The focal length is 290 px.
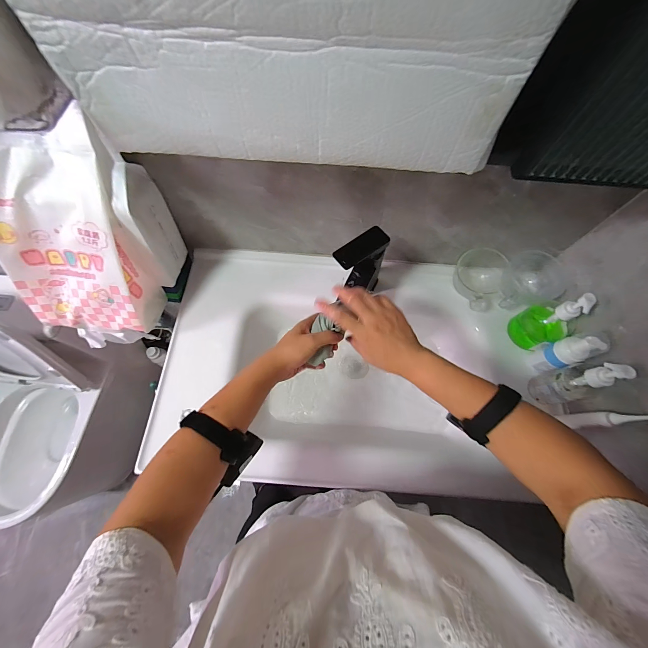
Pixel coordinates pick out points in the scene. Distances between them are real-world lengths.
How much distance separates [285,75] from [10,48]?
24.3 cm

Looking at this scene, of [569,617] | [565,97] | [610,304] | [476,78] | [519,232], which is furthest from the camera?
[519,232]

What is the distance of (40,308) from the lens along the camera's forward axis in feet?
1.739

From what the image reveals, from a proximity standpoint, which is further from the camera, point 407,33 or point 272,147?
point 272,147

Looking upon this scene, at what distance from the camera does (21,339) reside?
2.441 ft

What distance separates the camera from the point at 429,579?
0.736 feet

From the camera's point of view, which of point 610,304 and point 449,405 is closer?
point 449,405

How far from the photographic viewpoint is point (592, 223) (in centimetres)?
53.6

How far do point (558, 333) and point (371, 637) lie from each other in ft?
2.034

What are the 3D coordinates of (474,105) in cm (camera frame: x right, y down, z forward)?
(13.7, -19.9, 26.3)

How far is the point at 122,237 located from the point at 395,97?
468mm

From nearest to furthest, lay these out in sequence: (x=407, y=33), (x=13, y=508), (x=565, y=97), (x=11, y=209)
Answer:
(x=407, y=33) → (x=565, y=97) → (x=11, y=209) → (x=13, y=508)

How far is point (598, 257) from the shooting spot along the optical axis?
0.528 metres

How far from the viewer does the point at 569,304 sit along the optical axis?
1.680ft

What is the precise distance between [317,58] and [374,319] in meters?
0.282

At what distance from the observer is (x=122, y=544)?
23.9 cm

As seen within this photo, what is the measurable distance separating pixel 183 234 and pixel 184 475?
1.680 ft

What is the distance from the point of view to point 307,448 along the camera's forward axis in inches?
21.48

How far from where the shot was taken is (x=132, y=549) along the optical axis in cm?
23.7

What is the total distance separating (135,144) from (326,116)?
0.216 meters

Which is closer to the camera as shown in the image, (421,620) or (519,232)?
(421,620)

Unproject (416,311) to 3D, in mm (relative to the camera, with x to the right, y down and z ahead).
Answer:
(221, -29, 688)

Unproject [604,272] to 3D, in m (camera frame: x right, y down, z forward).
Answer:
(0.501, -0.092, 0.516)
